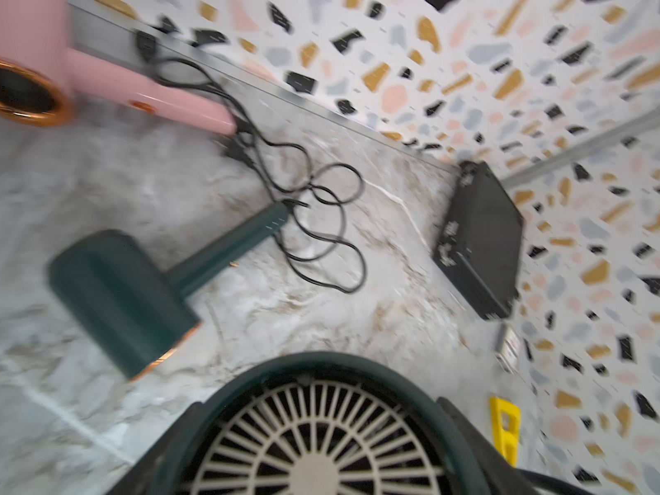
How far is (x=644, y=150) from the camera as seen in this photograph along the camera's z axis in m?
0.64

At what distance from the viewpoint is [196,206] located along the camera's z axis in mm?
335

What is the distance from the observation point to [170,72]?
357mm

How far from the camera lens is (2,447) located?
0.668ft

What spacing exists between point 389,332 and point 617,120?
0.67 metres

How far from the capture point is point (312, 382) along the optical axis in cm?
7.7

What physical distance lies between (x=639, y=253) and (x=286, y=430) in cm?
87.7

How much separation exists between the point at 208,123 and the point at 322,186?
18.3 centimetres

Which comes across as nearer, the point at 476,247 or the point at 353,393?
the point at 353,393

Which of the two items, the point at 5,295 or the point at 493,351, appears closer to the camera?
the point at 5,295

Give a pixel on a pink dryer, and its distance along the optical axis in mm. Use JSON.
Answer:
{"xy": [57, 56], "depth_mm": 244}

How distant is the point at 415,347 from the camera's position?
0.49 meters

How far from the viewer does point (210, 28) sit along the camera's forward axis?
1.287 feet

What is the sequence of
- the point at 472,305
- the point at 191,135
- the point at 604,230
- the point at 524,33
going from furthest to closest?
the point at 604,230 → the point at 472,305 → the point at 524,33 → the point at 191,135

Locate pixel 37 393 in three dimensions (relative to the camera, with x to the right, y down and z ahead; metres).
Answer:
(-0.248, 0.116, 0.222)

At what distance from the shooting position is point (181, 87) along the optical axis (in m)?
0.33

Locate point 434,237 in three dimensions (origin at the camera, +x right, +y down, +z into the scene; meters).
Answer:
(0.222, -0.018, 0.604)

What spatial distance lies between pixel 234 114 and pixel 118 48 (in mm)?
141
